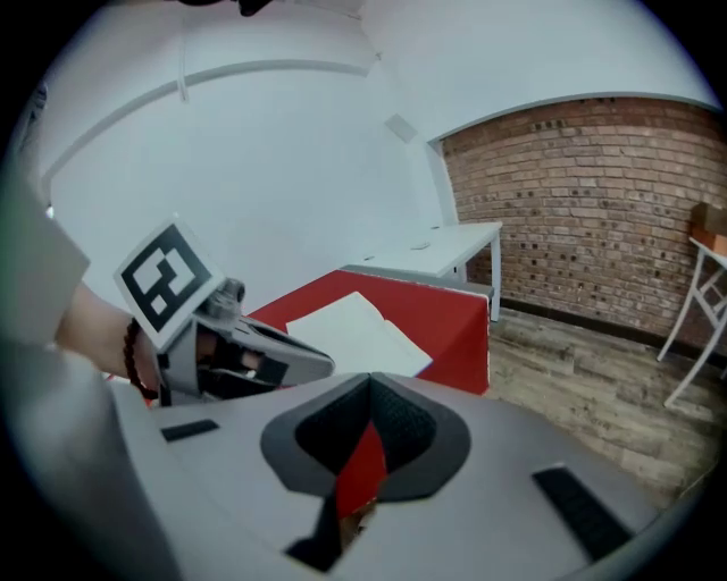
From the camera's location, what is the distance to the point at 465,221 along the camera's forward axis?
128.1cm

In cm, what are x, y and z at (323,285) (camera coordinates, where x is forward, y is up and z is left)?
(80.1, 1.0, 20.3)

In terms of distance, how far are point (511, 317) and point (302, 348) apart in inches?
64.45

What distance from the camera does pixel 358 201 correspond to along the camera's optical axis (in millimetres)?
1002

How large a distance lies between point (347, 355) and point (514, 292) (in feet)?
5.015

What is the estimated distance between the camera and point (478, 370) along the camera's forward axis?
15.16 inches

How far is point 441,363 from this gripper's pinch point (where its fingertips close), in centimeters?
23.1

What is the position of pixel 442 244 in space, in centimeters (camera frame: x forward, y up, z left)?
(80.2, 21.4, -38.1)

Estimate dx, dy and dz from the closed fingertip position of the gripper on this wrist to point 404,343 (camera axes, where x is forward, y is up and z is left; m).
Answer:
(0.197, -0.050, -0.079)

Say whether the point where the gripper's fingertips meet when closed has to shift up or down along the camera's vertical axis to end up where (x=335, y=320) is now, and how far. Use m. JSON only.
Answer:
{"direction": "down", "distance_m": 0.029}

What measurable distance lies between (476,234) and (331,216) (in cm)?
81.1

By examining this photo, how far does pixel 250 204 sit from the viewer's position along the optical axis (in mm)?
701

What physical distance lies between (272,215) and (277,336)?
0.824 metres

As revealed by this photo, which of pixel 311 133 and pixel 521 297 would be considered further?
pixel 521 297

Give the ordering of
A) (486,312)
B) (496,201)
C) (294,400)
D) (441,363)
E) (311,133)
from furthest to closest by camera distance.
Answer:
(496,201), (311,133), (486,312), (441,363), (294,400)

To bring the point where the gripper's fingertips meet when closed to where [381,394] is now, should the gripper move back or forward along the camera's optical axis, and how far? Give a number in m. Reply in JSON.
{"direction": "back", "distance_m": 0.019}

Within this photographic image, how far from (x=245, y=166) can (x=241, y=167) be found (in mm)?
23

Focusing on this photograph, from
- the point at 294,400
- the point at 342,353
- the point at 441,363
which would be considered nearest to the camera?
the point at 294,400

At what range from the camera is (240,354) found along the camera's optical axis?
4.24 inches

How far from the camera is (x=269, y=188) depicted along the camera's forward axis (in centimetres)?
73.3

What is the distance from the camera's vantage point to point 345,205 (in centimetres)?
96.5

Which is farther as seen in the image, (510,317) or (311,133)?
(510,317)

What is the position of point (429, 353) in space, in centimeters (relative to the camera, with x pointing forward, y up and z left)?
(27.5, -11.4, -11.0)

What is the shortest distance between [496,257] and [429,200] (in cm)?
65.7

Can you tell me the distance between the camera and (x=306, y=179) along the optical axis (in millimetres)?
818

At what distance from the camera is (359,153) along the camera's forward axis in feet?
3.105
